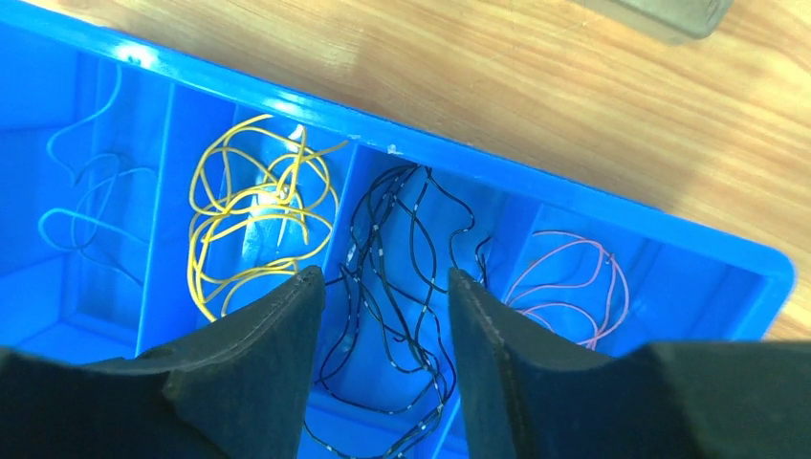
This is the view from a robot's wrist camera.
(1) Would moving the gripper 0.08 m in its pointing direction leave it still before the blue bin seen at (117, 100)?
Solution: yes
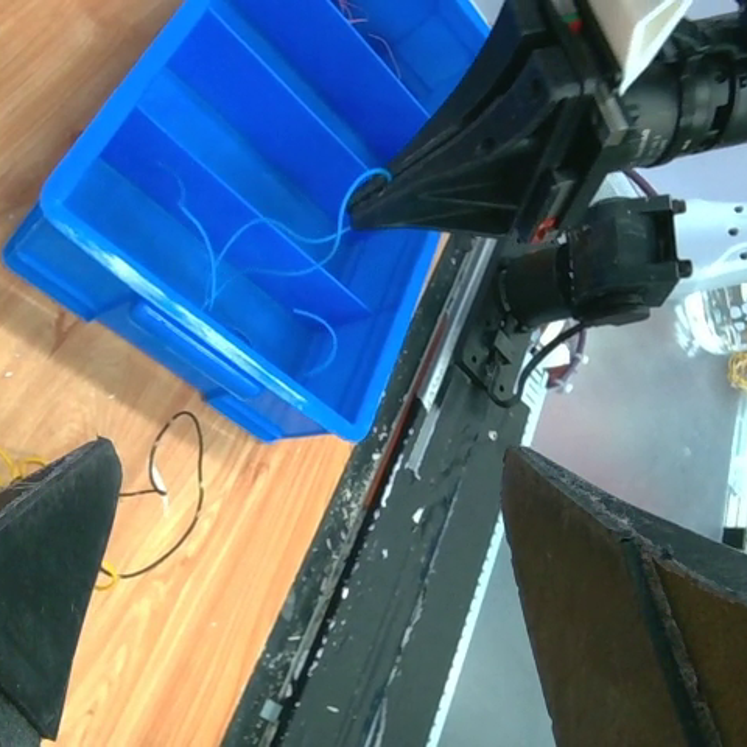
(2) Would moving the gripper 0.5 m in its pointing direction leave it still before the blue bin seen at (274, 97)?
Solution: no
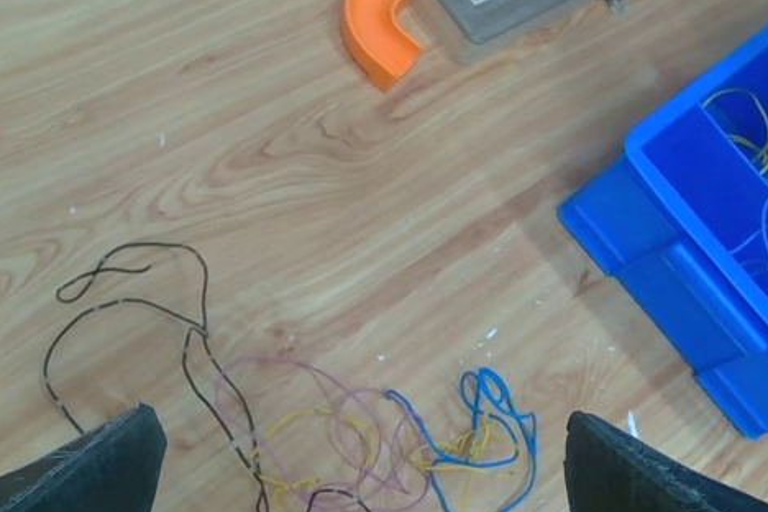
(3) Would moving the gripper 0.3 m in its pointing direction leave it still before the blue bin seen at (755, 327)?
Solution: no
